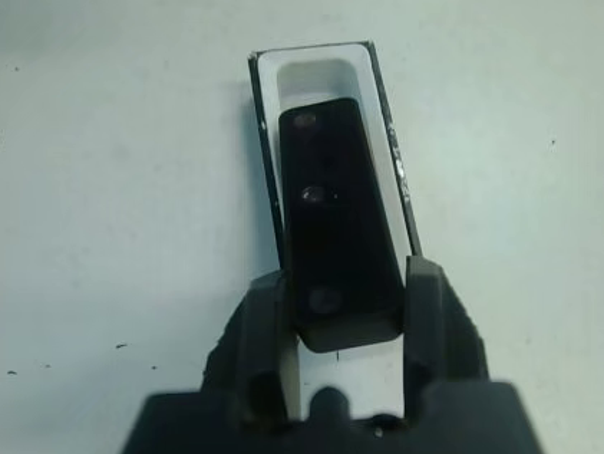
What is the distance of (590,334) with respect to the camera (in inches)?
6.02

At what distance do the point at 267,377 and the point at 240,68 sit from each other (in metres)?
0.156

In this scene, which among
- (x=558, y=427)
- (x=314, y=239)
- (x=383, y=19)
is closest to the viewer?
(x=314, y=239)

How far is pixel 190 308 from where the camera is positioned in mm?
161

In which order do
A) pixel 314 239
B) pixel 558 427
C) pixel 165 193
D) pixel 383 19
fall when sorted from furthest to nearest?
1. pixel 383 19
2. pixel 165 193
3. pixel 558 427
4. pixel 314 239

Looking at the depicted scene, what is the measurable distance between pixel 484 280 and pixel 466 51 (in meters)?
0.108

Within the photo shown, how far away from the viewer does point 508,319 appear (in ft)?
0.512

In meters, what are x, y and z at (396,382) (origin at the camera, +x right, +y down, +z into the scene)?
(0.035, 0.057, 0.148)

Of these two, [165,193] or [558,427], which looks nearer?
[558,427]

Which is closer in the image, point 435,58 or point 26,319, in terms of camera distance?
point 26,319

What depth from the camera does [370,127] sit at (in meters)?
0.158

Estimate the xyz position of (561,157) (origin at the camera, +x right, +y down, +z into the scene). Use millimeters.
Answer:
(112, -30, 181)

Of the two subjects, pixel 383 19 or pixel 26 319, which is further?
pixel 383 19

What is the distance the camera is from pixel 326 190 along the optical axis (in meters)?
0.126

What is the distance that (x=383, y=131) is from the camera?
0.157 m

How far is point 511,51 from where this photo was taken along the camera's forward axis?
201 mm

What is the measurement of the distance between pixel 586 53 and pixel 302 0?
0.134 m

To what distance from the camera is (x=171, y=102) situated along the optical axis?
19.4 centimetres

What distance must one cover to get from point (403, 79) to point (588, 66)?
0.088 meters

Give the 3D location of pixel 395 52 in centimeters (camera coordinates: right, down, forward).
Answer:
(4.2, -7.7, 20.2)

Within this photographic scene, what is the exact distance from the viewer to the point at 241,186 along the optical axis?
17.9cm

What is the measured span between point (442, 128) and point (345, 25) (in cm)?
6.6

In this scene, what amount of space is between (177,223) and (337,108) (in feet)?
0.253
